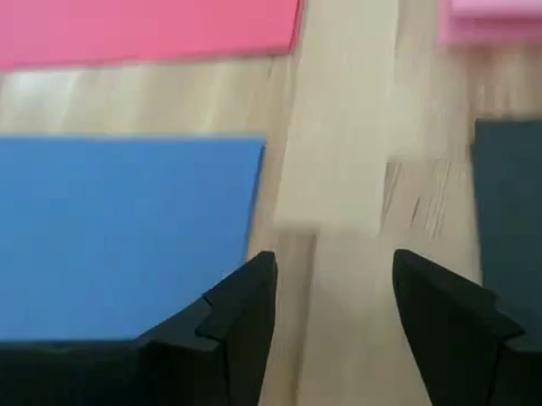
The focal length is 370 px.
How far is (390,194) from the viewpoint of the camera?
14.2 centimetres

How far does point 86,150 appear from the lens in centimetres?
20.3

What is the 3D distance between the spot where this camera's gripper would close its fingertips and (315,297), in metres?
0.04

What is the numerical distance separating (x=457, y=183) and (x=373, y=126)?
0.04m

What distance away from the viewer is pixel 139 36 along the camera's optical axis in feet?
0.71

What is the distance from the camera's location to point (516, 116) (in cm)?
13.4

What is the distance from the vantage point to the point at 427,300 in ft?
0.26

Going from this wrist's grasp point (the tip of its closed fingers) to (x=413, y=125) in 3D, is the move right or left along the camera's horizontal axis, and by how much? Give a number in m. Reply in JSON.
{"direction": "right", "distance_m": 0.039}

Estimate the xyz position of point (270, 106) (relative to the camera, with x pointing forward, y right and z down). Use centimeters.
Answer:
(17.3, 0.0, -4.5)

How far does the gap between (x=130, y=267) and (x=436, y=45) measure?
0.17m

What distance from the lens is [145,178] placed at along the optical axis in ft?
0.60

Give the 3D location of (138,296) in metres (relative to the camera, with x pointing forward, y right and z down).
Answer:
(0.164, -0.057, 0.041)

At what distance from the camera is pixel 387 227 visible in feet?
0.45

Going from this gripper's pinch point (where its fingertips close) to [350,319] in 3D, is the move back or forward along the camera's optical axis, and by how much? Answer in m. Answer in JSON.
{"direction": "forward", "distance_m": 0.024}

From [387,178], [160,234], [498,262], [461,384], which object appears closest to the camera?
[461,384]

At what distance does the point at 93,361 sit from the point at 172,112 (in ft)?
0.56

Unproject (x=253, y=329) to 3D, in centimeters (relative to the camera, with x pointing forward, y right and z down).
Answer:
(7.6, -0.3, 2.6)

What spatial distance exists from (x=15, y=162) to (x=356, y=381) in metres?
0.21

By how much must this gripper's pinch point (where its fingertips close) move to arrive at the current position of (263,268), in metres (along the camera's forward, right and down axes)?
(-0.017, -0.022, -0.004)

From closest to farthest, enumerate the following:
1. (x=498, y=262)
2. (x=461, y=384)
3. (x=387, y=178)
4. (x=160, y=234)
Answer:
(x=461, y=384) → (x=498, y=262) → (x=387, y=178) → (x=160, y=234)

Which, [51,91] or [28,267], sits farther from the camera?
[51,91]

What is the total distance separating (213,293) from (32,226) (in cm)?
16.4

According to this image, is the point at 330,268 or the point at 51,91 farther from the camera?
the point at 51,91

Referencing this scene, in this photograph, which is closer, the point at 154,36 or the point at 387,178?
the point at 387,178

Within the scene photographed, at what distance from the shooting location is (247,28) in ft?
0.63

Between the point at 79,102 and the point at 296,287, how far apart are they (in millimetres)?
166

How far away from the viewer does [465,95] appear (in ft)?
0.47
